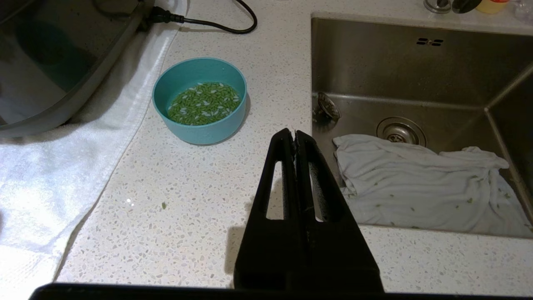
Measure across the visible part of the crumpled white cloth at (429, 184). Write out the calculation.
Physical span ≈ 36.6 cm
Opposite edges: (341, 177), (514, 192)
Span in pixels = sqrt((514 - 341)^2 + (192 - 177)^2) = 174 px
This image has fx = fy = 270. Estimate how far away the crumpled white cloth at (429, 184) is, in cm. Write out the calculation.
Distance = focal length * physical span / span in pixels = 270 * 36.6 / 174 = 56.8 cm
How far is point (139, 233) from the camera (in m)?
0.293
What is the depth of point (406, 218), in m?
0.534
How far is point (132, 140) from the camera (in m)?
0.349
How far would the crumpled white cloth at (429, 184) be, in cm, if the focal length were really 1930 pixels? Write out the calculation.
Distance = focal length * physical span / span in pixels = 1930 * 36.6 / 174 = 406.0 cm
